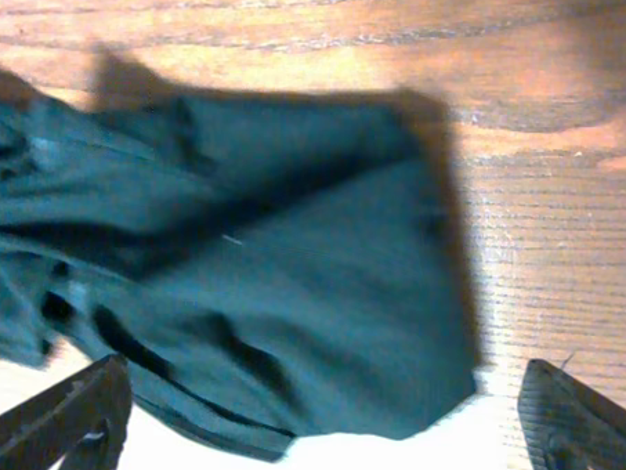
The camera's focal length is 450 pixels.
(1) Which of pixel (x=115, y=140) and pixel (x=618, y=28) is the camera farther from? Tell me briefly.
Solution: That would be pixel (x=115, y=140).
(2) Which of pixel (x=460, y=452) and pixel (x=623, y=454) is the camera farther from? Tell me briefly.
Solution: That would be pixel (x=460, y=452).
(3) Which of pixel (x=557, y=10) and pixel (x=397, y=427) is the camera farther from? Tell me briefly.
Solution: That would be pixel (x=397, y=427).
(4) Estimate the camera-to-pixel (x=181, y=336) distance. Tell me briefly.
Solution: About 0.216 m from the camera.
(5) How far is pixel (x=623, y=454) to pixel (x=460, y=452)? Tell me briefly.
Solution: It comes to 0.171 m.
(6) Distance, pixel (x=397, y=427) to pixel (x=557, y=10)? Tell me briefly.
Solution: 0.178 m or so.
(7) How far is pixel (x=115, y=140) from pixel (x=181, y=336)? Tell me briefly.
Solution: 0.097 m or so.
